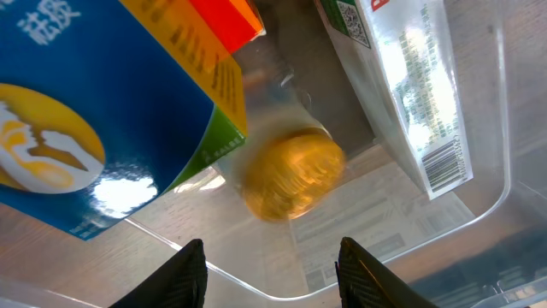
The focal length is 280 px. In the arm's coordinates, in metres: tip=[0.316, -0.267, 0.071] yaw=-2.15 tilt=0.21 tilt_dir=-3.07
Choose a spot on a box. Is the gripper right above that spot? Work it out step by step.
Box: at (120, 121)
Where the gripper would land: (255, 131)
Error right in the picture: about -0.030 m
Error up in the picture: about 0.057 m
Picture right, in the arm's axes = (cos(yaw), sin(yaw)) = (cos(-2.15), sin(-2.15)) = (-0.547, -0.837)
Picture up, in the arm's axes = (-sin(yaw), cos(yaw)) = (0.837, -0.547)
Move = error right * picture right + error up * picture up = -0.030 * (-0.547, -0.837) + 0.057 * (0.837, -0.547) = (0.064, -0.006) m
New position = tip + move = (0.316, -0.267) + (0.064, -0.006) = (0.380, -0.273) m
Length of the move = sqrt(0.064^2 + (-0.006)^2) = 0.064 m
Lined up (within 0.02 m)? 0.064 >= 0.02, so no
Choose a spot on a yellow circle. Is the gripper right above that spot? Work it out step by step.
Yellow circle: at (52, 151)
Where the gripper would land: (255, 131)
Error right in the picture: about -0.046 m
Error up in the picture: about 0.051 m, ignoring height (the point only appears below the landing spot because of the viewpoint)
Picture right, in the arm's axes = (cos(yaw), sin(yaw)) = (cos(-2.15), sin(-2.15)) = (-0.547, -0.837)
Picture up, in the arm's axes = (-sin(yaw), cos(yaw)) = (0.837, -0.547)
Move = error right * picture right + error up * picture up = -0.046 * (-0.547, -0.837) + 0.051 * (0.837, -0.547) = (0.068, 0.011) m
New position = tip + move = (0.316, -0.267) + (0.068, 0.011) = (0.384, -0.256) m
Length of the move = sqrt(0.068^2 + 0.011^2) = 0.069 m
Lined up (within 0.02 m)? 0.069 >= 0.02, so no
